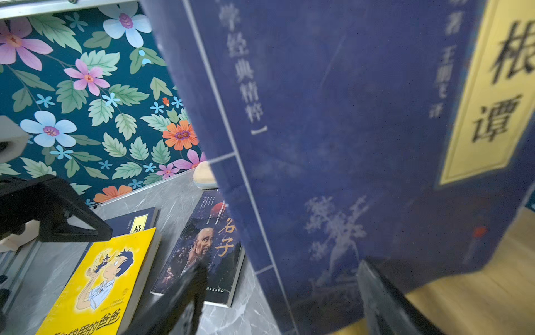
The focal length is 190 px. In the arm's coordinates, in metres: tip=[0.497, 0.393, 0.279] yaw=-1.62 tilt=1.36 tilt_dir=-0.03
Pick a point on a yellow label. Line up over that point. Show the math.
Yellow label: pixel (495, 112)
Spot straight below the gripper: (277, 269)
Error right in the image ≈ 0.092 m
Error up in the image ≈ 0.028 m
Image right, in the arm's axes = (cos(yaw), sin(yaw)) = (cos(-1.62), sin(-1.62)) = (-0.049, -0.999)
Image up, in the arm's axes = (-sin(yaw), cos(yaw)) = (0.999, -0.049)
Move = error right · image right + error up · image up = 0.092 · (-0.049, -0.999) + 0.028 · (0.999, -0.049) = (0.023, -0.093) m
Target = tip + move = (0.497, 0.393) + (0.023, -0.093) = (0.520, 0.300) m
Length of the move = √(0.023² + (-0.093)²) = 0.096 m
Already lined up (within 0.02 m)? 0.096 ≥ 0.02, so no
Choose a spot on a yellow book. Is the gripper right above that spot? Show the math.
Yellow book: pixel (95, 305)
Spot straight below the gripper: (277, 269)
Error right in the image ≈ -0.313 m
Error up in the image ≈ 0.062 m (measured in the arm's xy plane; from this camera angle, the point appears below the landing spot)
Image right, in the arm's axes = (cos(yaw), sin(yaw)) = (cos(-1.62), sin(-1.62)) = (-0.049, -0.999)
Image up, in the arm's axes = (-sin(yaw), cos(yaw)) = (0.999, -0.049)
Move = error right · image right + error up · image up = -0.313 · (-0.049, -0.999) + 0.062 · (0.999, -0.049) = (0.077, 0.310) m
Target = tip + move = (0.497, 0.393) + (0.077, 0.310) = (0.574, 0.703) m
Length of the move = √(0.077² + 0.310²) = 0.319 m
Lined up (within 0.02 m)? 0.319 ≥ 0.02, so no
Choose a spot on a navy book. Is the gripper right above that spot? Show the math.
Navy book: pixel (209, 242)
Spot straight below the gripper: (277, 269)
Error right in the image ≈ -0.152 m
Error up in the image ≈ 0.153 m
Image right, in the arm's axes = (cos(yaw), sin(yaw)) = (cos(-1.62), sin(-1.62)) = (-0.049, -0.999)
Image up, in the arm's axes = (-sin(yaw), cos(yaw)) = (0.999, -0.049)
Move = error right · image right + error up · image up = -0.152 · (-0.049, -0.999) + 0.153 · (0.999, -0.049) = (0.160, 0.144) m
Target = tip + move = (0.497, 0.393) + (0.160, 0.144) = (0.657, 0.537) m
Length of the move = √(0.160² + 0.144²) = 0.215 m
Lined up (within 0.02 m)? 0.215 ≥ 0.02, so no
